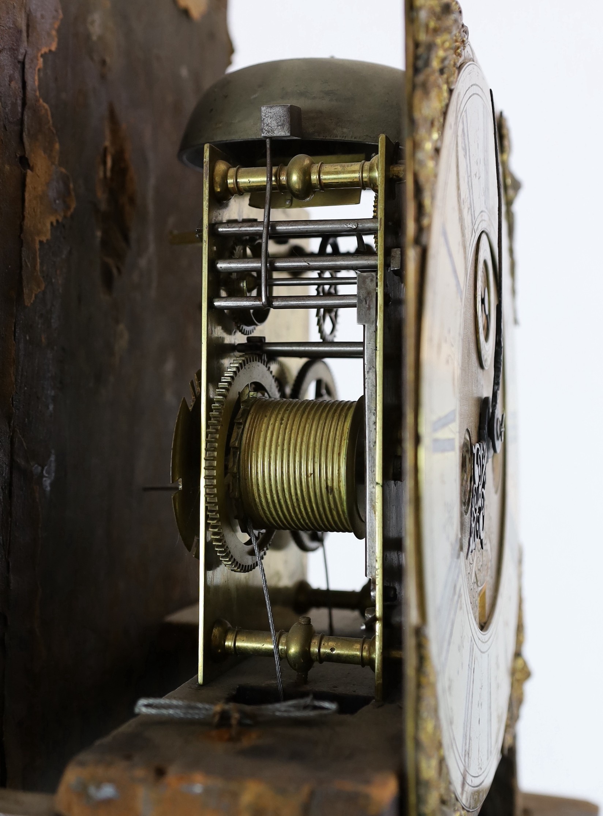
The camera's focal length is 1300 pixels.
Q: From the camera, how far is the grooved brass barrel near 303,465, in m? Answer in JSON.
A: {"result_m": 0.410}
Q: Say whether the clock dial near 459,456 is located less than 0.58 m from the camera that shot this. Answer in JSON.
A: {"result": true}
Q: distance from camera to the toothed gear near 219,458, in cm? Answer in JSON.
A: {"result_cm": 41.3}
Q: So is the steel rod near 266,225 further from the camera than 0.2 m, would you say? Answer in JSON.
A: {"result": true}
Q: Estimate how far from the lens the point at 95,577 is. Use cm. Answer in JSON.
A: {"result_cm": 48.2}
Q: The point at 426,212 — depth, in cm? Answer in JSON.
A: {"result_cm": 34.4}
